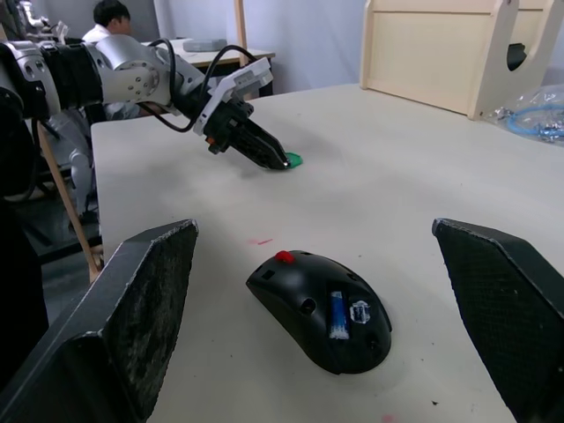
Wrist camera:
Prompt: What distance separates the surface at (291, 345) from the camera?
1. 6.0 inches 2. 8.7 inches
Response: 2

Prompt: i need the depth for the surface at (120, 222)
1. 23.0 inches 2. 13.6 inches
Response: 2

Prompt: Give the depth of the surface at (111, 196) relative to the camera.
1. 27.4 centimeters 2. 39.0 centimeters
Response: 2

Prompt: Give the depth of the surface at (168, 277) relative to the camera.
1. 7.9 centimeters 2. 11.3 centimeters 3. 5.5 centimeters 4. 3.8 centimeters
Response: 1

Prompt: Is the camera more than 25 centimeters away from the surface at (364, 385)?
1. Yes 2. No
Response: 2

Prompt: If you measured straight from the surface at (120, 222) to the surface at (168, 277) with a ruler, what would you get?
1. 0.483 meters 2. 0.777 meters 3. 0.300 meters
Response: 3

